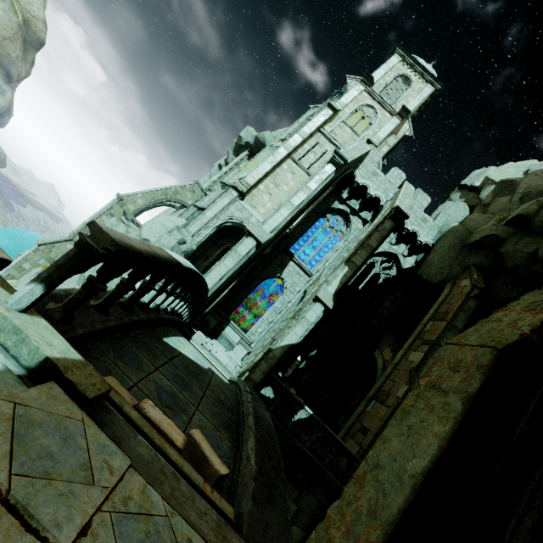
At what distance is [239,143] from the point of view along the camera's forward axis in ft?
93.8

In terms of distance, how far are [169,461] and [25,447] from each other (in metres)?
1.55

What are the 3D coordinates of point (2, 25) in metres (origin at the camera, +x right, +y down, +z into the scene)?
(-40.61, -37.28, 41.06)

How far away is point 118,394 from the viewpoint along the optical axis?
2.91 m

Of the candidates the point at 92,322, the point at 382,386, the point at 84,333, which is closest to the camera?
the point at 84,333

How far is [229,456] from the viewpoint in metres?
4.03

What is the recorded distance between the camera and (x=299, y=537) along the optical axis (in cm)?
1044

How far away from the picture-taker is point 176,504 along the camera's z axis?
227cm

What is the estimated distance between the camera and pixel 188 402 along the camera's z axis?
438 cm

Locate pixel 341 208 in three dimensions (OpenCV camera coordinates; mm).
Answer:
(5152, -4653, 19984)

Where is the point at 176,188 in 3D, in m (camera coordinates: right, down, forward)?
(-8.41, -7.36, 24.14)

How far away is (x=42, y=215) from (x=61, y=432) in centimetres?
8047

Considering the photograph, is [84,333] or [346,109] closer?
[84,333]

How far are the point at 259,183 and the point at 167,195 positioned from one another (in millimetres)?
9277

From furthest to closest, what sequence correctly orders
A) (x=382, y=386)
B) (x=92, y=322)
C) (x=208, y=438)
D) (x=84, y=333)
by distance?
(x=382, y=386)
(x=208, y=438)
(x=92, y=322)
(x=84, y=333)

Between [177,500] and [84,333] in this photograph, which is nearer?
[177,500]

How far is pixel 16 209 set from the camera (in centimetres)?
5319

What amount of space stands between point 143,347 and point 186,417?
147 centimetres

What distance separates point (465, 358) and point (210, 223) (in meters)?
16.7

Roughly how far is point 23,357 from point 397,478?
3.40m

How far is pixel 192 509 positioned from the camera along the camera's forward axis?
93.8 inches

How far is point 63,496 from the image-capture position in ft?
4.69

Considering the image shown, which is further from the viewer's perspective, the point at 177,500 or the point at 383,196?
the point at 383,196
